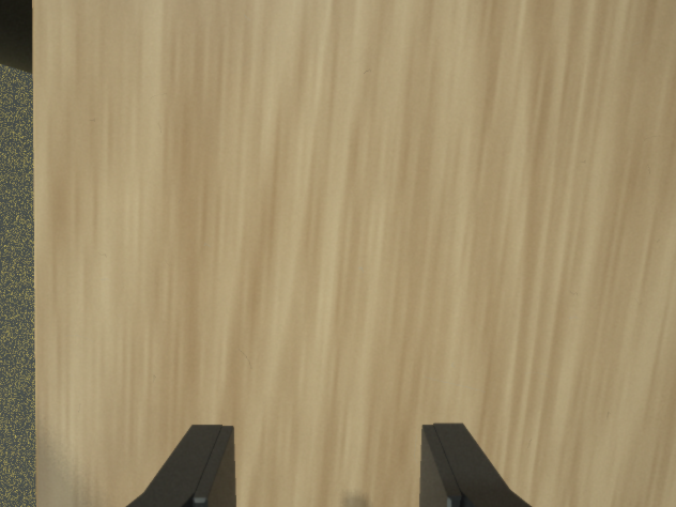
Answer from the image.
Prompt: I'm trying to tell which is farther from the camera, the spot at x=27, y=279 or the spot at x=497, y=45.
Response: The more distant is the spot at x=27, y=279.

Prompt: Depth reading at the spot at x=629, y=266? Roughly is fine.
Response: I'd say 191 mm.

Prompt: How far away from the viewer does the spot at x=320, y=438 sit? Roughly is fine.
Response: Close to 202 mm.

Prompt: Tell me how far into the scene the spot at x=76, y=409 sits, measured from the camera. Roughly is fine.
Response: I'd estimate 201 mm.

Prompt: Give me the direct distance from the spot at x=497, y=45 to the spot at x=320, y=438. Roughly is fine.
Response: roughly 157 mm

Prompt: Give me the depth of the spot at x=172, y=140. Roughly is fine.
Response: Close to 185 mm.

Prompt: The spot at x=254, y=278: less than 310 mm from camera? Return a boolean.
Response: True

